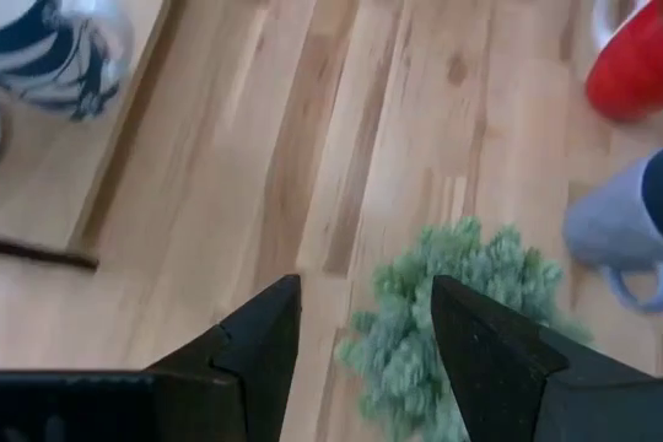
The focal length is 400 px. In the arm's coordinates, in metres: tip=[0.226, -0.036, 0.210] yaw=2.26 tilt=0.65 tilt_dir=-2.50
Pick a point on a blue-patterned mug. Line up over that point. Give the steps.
Blue-patterned mug: at (47, 48)
Where the gripper would land: (338, 329)
Error right in the image ≈ -0.179 m
Error up in the image ≈ 0.155 m
Image right, in the arm's axes = (cos(yaw), sin(yaw)) = (cos(2.26), sin(2.26)) = (-0.636, 0.772)
Image up, in the arm's axes = (-sin(yaw), cos(yaw)) = (-0.772, -0.636)
Move = error right × image right + error up × image up = -0.179 × (-0.636, 0.772) + 0.155 × (-0.772, -0.636) = (-0.006, -0.237) m
Target = tip + move = (0.226, -0.036) + (-0.006, -0.237) = (0.220, -0.273) m
Length of the move = √((-0.006)² + (-0.237)²) = 0.237 m
Already lined up (within 0.02 m)? 0.237 ≥ 0.02, so no
